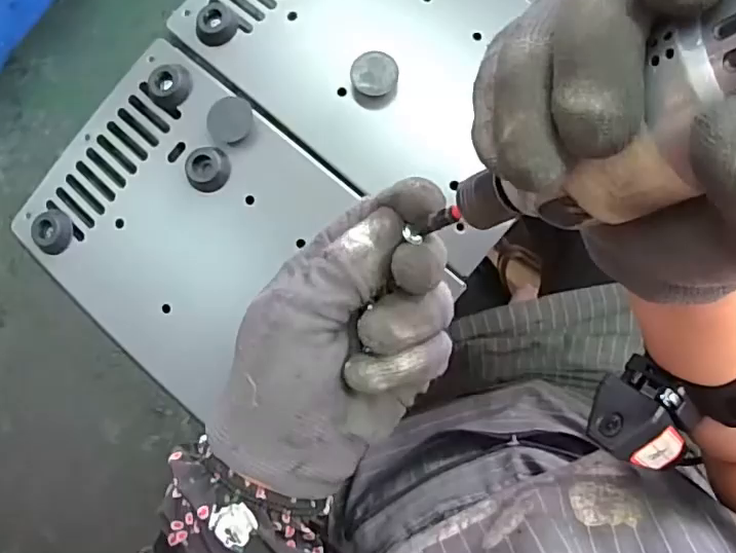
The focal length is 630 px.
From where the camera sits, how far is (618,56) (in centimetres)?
11.5

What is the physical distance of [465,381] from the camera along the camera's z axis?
0.535m

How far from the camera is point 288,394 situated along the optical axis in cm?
22.9

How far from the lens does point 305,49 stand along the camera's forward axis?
13.32 inches

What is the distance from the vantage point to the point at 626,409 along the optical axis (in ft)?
0.816

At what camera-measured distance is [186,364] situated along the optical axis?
336mm
